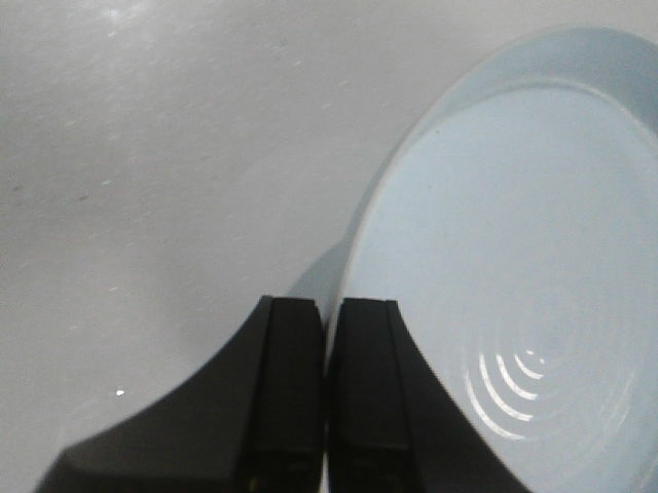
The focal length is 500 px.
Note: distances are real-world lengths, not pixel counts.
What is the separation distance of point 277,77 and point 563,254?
0.120 m

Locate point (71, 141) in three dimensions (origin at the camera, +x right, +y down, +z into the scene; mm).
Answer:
(-84, -27, 164)

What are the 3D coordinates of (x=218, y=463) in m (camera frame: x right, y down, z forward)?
(-0.014, 0.029, 0.062)

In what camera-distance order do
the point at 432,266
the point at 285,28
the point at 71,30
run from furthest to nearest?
1. the point at 285,28
2. the point at 71,30
3. the point at 432,266

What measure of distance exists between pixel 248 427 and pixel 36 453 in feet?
0.415

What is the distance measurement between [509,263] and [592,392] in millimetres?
59

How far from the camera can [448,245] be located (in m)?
0.146

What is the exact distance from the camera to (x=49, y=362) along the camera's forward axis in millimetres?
161

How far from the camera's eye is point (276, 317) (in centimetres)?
10.6

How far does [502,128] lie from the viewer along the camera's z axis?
151 millimetres

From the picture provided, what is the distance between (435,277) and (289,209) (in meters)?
0.072

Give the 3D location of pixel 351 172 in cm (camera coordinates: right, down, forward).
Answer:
(0.9, -2.1, 20.8)

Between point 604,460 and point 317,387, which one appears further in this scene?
point 604,460

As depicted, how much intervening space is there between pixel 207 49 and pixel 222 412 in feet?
0.476

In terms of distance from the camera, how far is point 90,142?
0.167 metres

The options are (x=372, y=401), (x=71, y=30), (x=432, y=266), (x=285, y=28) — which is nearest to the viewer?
(x=372, y=401)

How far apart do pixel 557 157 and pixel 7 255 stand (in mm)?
173

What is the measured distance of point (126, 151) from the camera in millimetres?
172

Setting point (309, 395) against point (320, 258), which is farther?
point (320, 258)

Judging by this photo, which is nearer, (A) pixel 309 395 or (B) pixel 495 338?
(A) pixel 309 395

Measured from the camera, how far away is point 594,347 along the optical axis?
0.562ft

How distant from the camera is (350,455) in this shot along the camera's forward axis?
7.1 cm

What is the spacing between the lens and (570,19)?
0.263m
